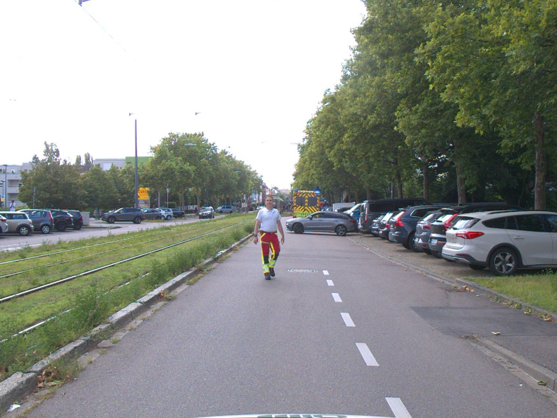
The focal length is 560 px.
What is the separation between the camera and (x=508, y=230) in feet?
43.7

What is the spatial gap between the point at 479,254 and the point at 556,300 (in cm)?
468

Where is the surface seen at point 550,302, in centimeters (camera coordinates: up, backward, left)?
(-137, -870, -418)

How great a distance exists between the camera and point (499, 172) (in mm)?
38548

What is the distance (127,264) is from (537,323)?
10.3 metres

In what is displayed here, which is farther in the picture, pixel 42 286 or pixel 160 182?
pixel 160 182

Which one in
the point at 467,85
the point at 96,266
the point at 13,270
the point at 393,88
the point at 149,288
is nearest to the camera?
the point at 149,288

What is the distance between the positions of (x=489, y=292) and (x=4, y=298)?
8679mm

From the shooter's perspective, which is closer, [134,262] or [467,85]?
[134,262]

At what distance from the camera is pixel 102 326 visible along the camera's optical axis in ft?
21.5

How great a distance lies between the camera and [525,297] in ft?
30.3

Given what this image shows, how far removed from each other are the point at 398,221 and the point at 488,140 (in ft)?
54.6

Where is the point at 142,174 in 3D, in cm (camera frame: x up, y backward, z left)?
(422, -7244, 1762)

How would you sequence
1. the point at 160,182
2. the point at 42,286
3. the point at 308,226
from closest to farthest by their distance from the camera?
the point at 42,286, the point at 308,226, the point at 160,182

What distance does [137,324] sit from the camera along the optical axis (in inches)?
282

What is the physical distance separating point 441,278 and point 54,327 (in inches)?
346

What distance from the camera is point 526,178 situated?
4137 centimetres

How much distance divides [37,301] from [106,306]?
275 cm

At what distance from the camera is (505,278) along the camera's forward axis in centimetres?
1160

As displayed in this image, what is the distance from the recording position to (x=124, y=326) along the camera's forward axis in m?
7.02

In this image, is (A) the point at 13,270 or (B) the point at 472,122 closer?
(A) the point at 13,270

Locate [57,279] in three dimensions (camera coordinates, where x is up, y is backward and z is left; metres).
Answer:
(-1.42, -11.93, 4.71)

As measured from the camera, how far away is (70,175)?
60532 mm
